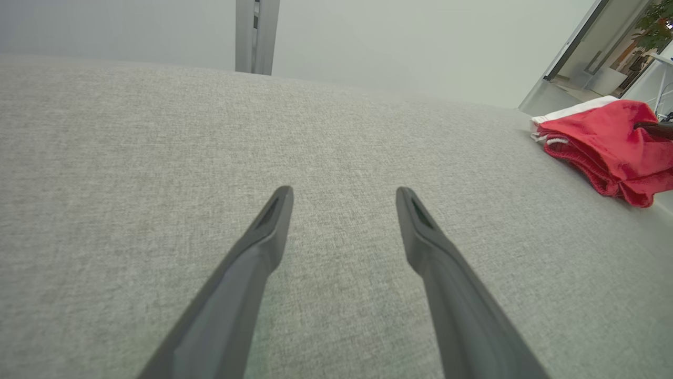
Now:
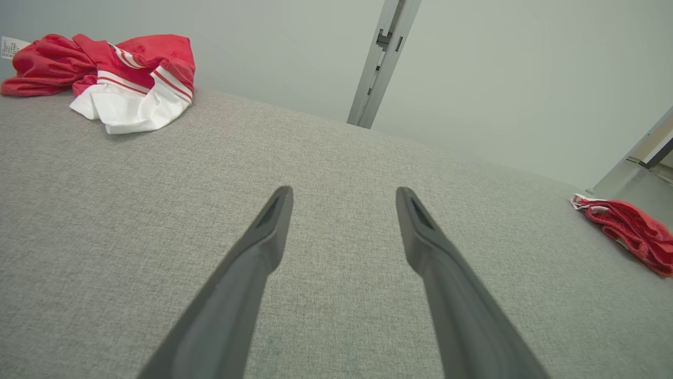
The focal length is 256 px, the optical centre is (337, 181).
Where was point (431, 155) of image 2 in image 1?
[348, 100]
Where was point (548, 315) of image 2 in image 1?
[582, 365]
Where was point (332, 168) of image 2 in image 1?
[128, 168]
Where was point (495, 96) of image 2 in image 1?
[416, 14]
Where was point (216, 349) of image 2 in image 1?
on the gripper
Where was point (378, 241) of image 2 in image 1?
hidden
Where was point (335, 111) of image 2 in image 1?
[214, 59]
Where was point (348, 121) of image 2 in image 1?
[238, 70]
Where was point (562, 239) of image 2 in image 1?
[542, 193]
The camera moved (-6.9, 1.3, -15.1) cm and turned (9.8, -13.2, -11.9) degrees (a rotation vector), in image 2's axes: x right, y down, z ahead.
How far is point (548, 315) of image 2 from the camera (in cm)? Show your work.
In image 1: (582, 365)
Lens distortion: too large to triangulate
Depth by eye ~ 22.2 cm
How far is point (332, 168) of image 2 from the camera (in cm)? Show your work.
In image 1: (128, 168)
Lens distortion: small
With the camera's turn undone = (128, 168) rotated by (-9.8, 13.2, 11.9) degrees = (214, 179)
Shift in x = 214 - 332 = -118 px
Pixels from centre = 214 - 337 = -123 px
Depth = (focal length * move right - pixels from centre * move ahead) / shift = (256 * (-6.9) - (-123) * (-15.1)) / (-118) = (-1766.4 - 1857.3) / (-118) = -3623.7 / (-118) = 30.7 cm
